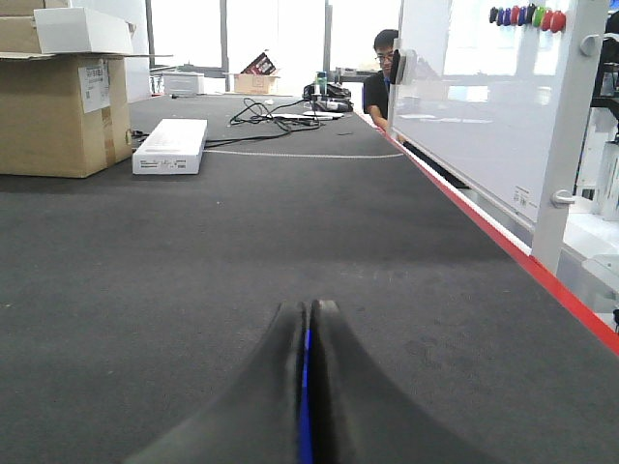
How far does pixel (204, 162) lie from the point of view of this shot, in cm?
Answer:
121.2
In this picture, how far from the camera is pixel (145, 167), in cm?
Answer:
106.4
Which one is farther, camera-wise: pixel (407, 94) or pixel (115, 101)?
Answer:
pixel (407, 94)
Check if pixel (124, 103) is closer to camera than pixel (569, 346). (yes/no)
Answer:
no
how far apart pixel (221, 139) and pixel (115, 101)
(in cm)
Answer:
45.9
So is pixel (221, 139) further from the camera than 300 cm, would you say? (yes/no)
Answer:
no
